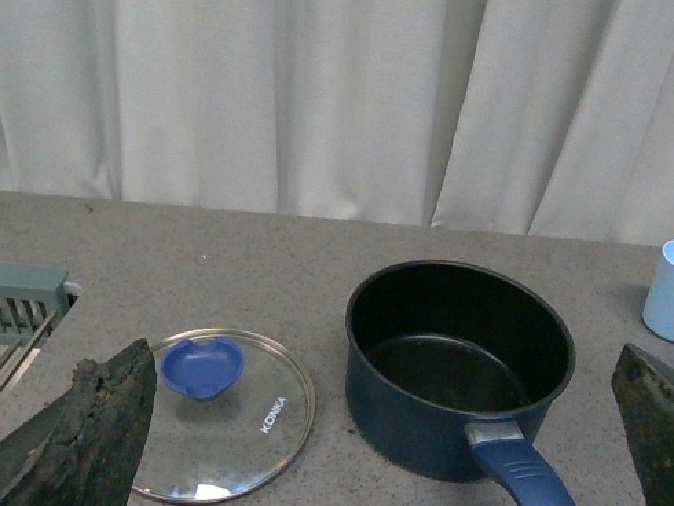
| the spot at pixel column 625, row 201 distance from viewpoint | 693 millimeters |
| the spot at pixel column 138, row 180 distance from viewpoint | 711 millimeters |
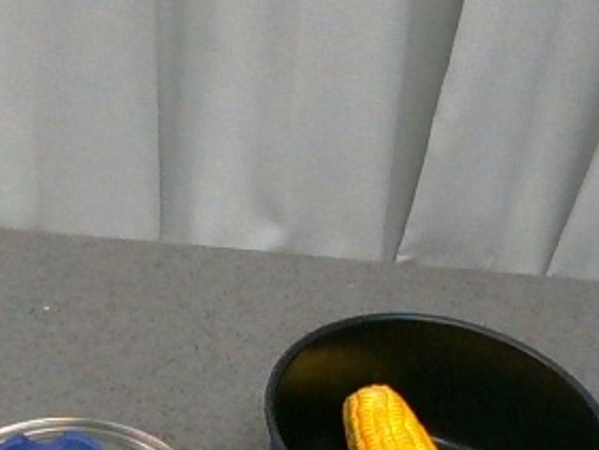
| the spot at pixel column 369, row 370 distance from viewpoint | 495 millimeters |
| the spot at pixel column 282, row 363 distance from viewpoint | 437 millimeters |
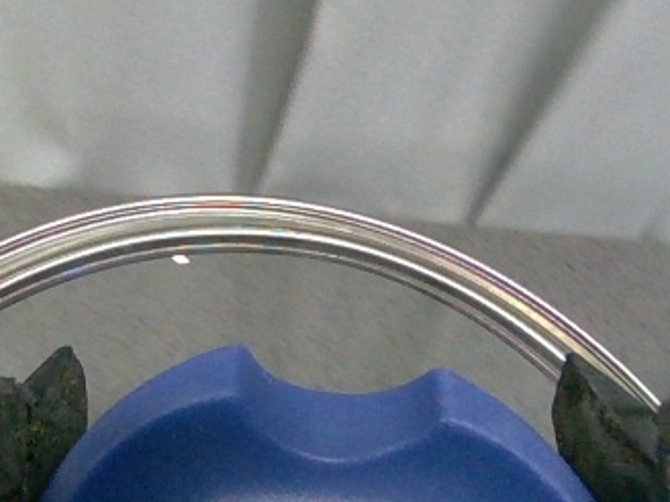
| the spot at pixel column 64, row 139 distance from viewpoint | 391 millimeters |
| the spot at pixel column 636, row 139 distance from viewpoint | 427 millimeters |
